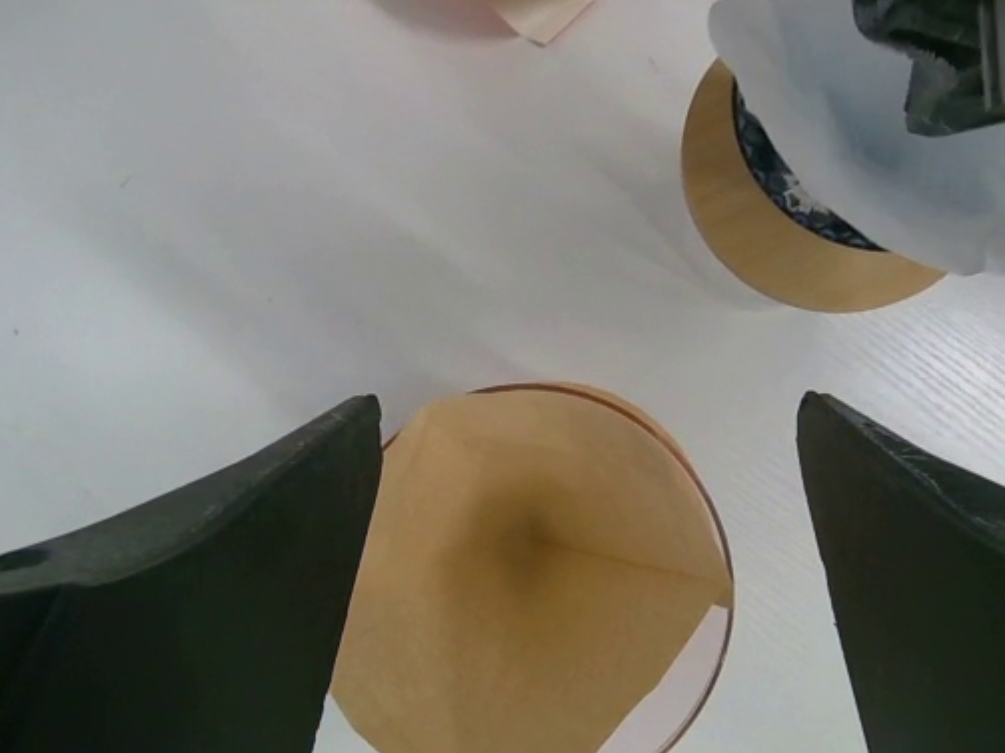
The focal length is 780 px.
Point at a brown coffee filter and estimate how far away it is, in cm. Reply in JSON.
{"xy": [544, 566], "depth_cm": 28.1}
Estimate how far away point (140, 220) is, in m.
0.46
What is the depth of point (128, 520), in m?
0.09
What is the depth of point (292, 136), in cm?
45.7
